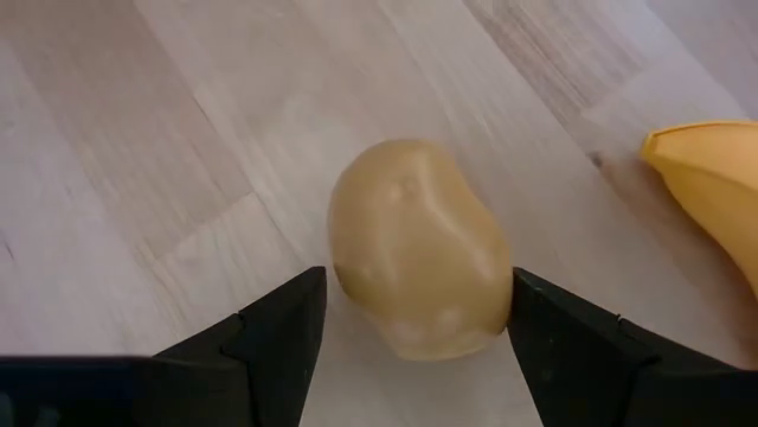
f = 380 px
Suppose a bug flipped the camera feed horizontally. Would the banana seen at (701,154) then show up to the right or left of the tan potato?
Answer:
left
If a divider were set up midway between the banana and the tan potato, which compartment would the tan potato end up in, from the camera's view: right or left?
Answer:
left
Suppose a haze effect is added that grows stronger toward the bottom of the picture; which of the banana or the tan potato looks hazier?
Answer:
the tan potato
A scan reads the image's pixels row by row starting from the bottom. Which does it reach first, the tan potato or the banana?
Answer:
the tan potato
